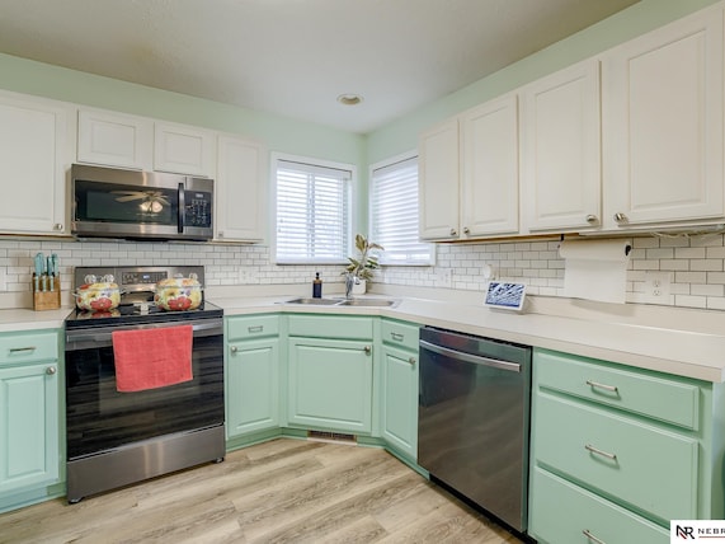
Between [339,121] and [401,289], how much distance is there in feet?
5.04

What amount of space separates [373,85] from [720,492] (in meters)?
2.64

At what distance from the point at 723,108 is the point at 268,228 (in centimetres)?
271

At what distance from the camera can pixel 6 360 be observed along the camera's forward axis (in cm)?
175

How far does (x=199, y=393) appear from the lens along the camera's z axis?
217cm

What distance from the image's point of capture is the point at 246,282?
3.03 metres

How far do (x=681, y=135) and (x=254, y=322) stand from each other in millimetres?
2254

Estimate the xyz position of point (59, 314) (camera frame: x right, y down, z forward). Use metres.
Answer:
(-1.63, 0.23, 2.02)

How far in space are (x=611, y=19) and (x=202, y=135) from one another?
2415 millimetres

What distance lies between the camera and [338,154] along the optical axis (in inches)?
137

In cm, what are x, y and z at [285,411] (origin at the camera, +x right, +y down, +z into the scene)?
(-52, 92, 253)

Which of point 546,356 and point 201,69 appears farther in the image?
point 201,69

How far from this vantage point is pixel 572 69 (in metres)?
1.76

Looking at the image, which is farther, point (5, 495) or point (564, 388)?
point (5, 495)

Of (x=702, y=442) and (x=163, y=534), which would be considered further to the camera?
(x=163, y=534)

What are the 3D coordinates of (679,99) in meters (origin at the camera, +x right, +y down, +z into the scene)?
(1.16, -0.63, 1.43)

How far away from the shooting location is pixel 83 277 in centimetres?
234

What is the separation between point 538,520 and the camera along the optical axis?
1553mm

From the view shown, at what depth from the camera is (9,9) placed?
1822 mm

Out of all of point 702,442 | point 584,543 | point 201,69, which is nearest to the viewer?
point 702,442

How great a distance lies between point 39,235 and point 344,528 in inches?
88.6

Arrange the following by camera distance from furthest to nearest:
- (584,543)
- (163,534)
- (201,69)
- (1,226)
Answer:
(201,69) > (1,226) > (163,534) > (584,543)

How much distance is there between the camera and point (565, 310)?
2.07m
